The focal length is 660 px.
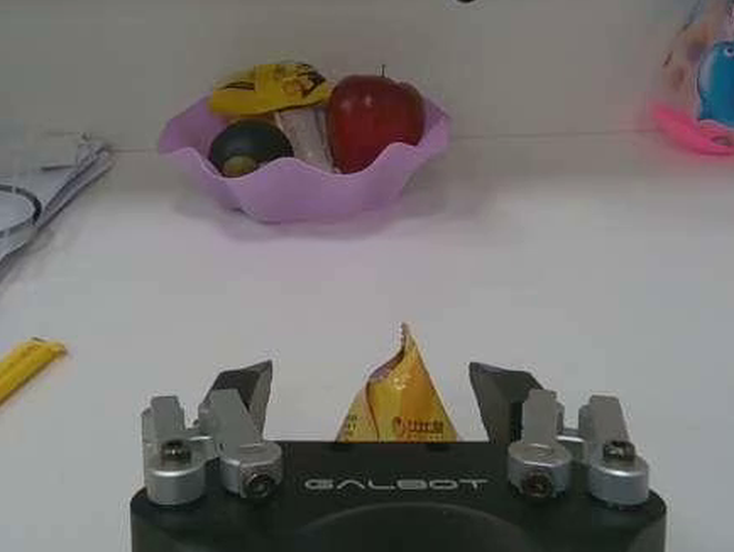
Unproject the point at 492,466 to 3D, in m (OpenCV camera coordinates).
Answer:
(0.026, 0.039, 0.139)

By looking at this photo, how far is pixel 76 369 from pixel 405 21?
397 mm

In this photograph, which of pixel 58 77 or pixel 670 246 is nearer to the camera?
pixel 670 246

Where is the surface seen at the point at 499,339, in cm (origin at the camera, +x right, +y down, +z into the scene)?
(6.8, 3.2, 34.7)

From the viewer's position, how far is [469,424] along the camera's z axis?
291 millimetres

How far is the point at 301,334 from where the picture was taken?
1.145ft

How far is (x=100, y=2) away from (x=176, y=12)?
0.210 ft

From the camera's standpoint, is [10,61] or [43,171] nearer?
[43,171]

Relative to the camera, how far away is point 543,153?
57.7cm

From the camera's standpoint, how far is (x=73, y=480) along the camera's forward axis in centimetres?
26.5

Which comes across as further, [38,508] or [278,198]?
[278,198]

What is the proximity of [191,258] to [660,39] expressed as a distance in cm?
45.1

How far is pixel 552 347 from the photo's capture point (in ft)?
1.114

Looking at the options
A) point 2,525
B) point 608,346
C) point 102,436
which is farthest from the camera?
point 608,346

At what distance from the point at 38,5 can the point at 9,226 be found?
0.776 ft

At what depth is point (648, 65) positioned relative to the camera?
593mm

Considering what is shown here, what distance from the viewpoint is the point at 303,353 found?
13.24 inches

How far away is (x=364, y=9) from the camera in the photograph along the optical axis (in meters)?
0.552

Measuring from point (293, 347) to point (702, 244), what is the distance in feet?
0.896

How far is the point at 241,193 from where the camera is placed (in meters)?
0.424

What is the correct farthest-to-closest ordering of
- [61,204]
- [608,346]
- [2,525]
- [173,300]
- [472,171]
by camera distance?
1. [472,171]
2. [61,204]
3. [173,300]
4. [608,346]
5. [2,525]

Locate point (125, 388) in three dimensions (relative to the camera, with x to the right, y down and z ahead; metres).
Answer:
(-0.114, 0.053, 0.312)

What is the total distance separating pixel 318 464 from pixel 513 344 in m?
0.222
